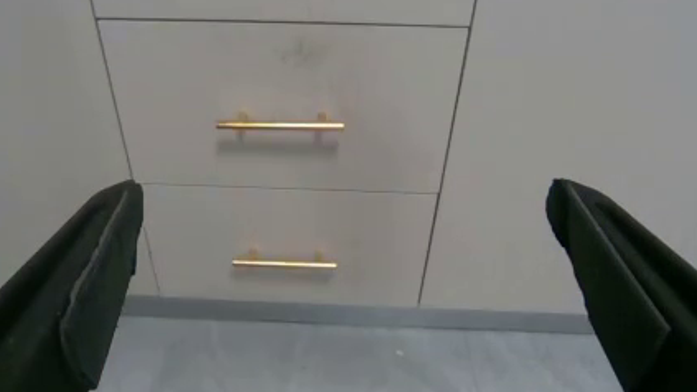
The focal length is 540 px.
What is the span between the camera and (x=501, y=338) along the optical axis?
91.6 centimetres

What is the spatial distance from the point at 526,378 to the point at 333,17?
25.21 inches

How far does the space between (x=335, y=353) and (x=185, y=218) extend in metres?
0.34

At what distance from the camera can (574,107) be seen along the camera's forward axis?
648 millimetres

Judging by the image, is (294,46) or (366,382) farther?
(366,382)

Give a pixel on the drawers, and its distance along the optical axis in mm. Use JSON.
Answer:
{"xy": [279, 126], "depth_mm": 639}

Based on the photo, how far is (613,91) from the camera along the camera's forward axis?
0.64m

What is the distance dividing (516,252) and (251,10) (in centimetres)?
50.3

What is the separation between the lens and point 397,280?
830 millimetres

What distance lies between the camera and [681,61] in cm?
61.4

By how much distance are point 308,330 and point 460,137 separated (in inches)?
17.22

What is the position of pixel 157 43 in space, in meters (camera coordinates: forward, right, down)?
(0.584, -0.213, -0.169)

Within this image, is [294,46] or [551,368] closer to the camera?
[294,46]

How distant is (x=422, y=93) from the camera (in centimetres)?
63.1

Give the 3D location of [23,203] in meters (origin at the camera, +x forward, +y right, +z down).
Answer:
(0.732, -0.465, 0.011)

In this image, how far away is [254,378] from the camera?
849 millimetres

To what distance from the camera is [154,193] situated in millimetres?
715
